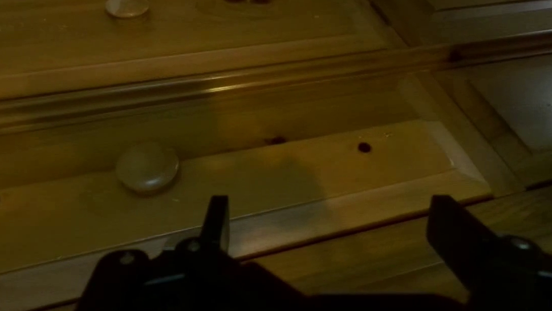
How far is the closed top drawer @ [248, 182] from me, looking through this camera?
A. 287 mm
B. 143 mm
A. 287 mm
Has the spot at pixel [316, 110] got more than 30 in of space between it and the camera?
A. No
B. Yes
A. No
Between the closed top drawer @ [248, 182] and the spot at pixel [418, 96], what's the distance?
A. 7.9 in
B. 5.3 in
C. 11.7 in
A. 7.9 in
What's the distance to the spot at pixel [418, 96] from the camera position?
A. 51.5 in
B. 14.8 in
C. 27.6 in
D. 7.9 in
B. 14.8 in
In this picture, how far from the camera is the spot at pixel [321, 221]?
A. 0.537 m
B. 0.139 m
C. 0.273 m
C. 0.273 m
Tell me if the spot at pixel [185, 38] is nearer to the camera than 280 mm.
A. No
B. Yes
A. No
